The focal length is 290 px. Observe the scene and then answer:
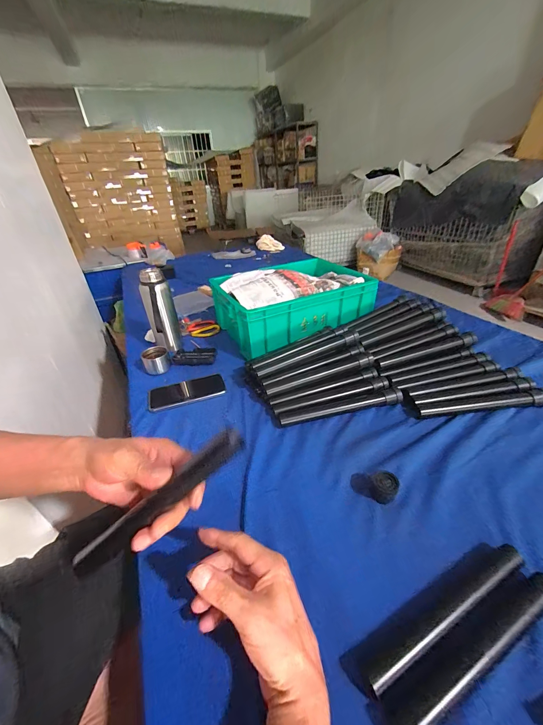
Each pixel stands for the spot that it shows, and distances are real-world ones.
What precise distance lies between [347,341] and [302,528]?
0.398 meters

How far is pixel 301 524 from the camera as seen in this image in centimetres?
39.1

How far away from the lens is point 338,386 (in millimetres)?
605

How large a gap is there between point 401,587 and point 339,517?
0.319 feet

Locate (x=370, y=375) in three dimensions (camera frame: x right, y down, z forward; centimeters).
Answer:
(21.5, 2.9, 61.7)

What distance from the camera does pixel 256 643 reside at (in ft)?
0.754

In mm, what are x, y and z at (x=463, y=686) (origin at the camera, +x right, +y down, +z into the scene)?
(167, 281, 248)

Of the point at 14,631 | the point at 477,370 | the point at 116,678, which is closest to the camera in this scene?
the point at 14,631

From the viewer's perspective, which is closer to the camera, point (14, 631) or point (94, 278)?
point (14, 631)

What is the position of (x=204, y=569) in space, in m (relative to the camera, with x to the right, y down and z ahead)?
(-0.060, 0.184, 0.255)

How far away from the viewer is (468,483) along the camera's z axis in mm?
429

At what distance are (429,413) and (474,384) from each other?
0.135 m

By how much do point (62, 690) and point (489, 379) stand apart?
811mm

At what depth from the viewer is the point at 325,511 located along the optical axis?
1.317 ft

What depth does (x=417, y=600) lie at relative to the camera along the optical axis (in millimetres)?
309

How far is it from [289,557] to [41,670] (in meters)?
0.316

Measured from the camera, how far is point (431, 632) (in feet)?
0.905

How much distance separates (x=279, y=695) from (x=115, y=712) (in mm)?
309

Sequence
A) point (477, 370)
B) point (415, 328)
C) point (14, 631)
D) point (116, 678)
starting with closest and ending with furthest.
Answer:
point (14, 631) < point (116, 678) < point (477, 370) < point (415, 328)

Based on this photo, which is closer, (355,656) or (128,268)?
(355,656)

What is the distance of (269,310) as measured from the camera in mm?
671

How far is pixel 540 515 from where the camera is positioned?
38.4 cm

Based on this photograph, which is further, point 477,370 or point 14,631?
point 477,370
